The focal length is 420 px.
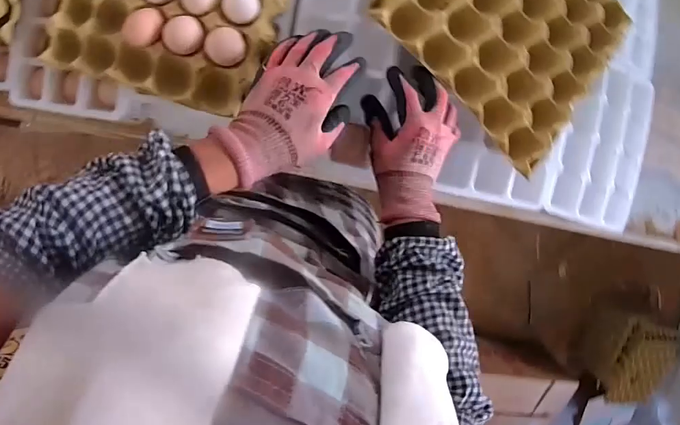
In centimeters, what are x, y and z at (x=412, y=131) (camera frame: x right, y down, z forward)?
(7.4, -7.9, 41.3)

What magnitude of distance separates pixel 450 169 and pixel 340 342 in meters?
0.332

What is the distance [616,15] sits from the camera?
43.9 centimetres

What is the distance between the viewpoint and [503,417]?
1.213 meters

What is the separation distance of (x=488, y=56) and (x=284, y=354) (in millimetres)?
398

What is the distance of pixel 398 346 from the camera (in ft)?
0.862

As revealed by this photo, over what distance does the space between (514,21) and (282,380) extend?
0.456m

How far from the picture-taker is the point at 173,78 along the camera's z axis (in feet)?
1.380

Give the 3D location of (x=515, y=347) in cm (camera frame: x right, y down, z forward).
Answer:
(67.3, 51.2, 143.4)

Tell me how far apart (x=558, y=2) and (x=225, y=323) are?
1.696ft

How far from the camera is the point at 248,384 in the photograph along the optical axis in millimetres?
180

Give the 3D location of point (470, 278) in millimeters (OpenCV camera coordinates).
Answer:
(485, 247, 1490)

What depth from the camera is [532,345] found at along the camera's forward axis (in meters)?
1.449

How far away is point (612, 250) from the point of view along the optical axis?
141.7 centimetres

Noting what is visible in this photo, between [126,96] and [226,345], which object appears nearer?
[226,345]

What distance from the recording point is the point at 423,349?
26.1 centimetres

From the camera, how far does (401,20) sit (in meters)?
0.431

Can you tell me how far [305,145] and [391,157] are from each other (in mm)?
100

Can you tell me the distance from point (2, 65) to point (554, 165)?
0.765 metres
